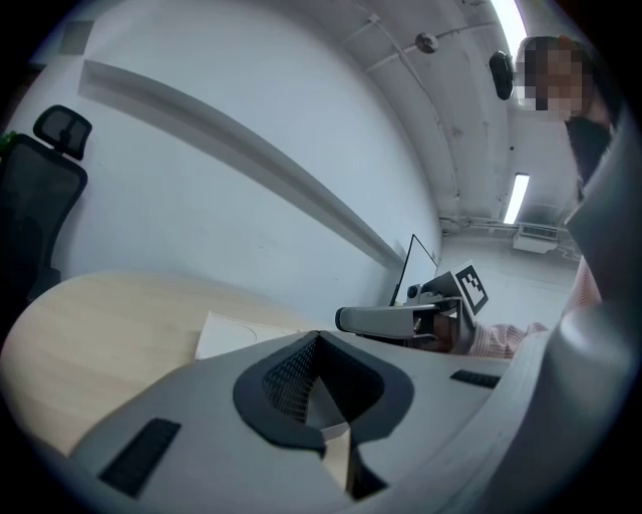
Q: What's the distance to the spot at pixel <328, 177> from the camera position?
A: 33.1 in
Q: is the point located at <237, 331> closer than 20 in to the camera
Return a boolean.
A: true
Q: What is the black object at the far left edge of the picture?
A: It is an office chair with a headrest.
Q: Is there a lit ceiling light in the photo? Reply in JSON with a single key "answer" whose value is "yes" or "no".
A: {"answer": "yes"}
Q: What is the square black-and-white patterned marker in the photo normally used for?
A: It is normally used to help a camera system track position and orientation.
